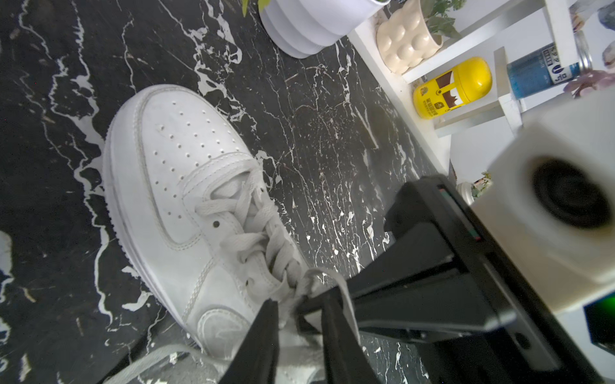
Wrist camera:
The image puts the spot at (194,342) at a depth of 17.0 centimeters.
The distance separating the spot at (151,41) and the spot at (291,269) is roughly 21.4 centimeters.
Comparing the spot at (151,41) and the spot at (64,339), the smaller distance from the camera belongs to the spot at (64,339).
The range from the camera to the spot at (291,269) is 12.5 centimeters.
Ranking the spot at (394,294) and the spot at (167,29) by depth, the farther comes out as the spot at (167,29).
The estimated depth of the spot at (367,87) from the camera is 39.6 centimeters.
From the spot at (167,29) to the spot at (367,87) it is 31.5 centimeters.
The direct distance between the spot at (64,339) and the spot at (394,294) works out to 19.4 centimeters.
